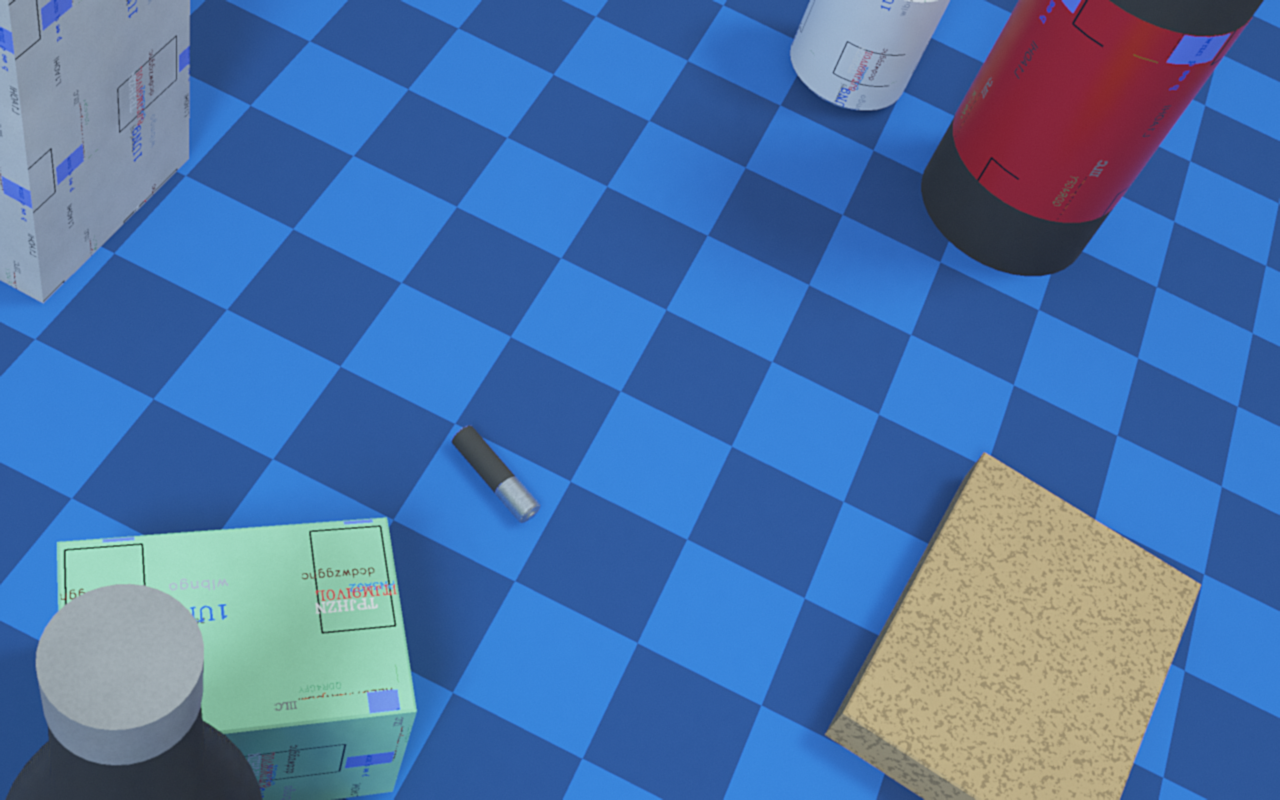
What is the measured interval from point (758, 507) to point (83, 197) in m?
0.291

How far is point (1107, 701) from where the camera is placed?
58.7 cm

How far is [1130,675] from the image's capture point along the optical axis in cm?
59.7

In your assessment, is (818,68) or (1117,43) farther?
(818,68)

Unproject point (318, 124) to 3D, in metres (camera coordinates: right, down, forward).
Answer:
(-0.145, -0.124, 0.689)

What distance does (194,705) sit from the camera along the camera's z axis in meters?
0.295

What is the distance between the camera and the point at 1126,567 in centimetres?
62.7

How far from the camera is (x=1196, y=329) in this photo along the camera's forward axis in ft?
2.458

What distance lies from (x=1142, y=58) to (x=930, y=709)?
0.921ft

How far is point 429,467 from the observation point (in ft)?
1.968

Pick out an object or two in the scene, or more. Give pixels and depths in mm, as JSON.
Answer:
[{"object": "battery", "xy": [496, 474], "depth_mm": 594}]

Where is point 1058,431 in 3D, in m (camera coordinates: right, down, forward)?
(0.188, 0.014, 0.689)

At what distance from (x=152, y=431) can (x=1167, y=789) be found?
414 millimetres

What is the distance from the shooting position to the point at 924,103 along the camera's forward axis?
798 millimetres

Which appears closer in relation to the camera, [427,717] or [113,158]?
[427,717]

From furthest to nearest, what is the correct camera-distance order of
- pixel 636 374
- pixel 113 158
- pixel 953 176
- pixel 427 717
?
pixel 953 176 > pixel 636 374 > pixel 113 158 > pixel 427 717

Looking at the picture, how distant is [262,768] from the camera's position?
1.572ft

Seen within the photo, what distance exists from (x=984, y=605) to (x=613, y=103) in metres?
0.304
